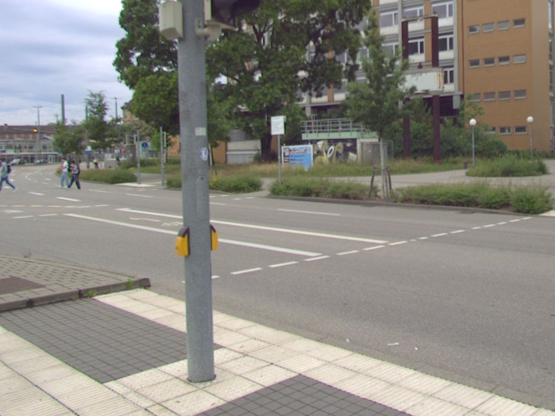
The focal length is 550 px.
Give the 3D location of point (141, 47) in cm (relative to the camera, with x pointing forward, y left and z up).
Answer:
(4451, 1064, 1241)

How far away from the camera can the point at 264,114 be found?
41083mm

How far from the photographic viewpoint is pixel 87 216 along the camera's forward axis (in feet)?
61.2

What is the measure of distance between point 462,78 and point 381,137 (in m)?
43.0

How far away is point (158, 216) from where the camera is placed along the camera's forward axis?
18030mm

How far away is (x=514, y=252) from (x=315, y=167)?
2575 centimetres

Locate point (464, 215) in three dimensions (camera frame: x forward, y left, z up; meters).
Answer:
(15.75, -5.49, -0.24)

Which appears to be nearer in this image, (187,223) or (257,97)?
(187,223)

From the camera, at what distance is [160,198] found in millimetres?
28160

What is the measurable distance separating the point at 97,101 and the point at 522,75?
132 feet

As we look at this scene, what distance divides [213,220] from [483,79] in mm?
47958

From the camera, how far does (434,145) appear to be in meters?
38.0

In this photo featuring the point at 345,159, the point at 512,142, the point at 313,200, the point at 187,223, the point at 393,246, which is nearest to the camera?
the point at 393,246

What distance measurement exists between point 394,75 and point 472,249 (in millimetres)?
9977

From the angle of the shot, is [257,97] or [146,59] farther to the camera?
[146,59]

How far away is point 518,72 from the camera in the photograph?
53.3m

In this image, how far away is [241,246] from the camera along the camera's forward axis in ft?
36.0

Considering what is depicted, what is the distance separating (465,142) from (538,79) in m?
19.0

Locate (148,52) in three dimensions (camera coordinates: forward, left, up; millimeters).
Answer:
(44660, 10103, 12029)

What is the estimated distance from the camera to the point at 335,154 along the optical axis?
35.9 metres

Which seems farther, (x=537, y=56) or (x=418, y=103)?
(x=537, y=56)

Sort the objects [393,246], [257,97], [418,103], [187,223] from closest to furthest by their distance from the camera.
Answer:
[393,246]
[187,223]
[418,103]
[257,97]

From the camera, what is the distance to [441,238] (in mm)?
10973
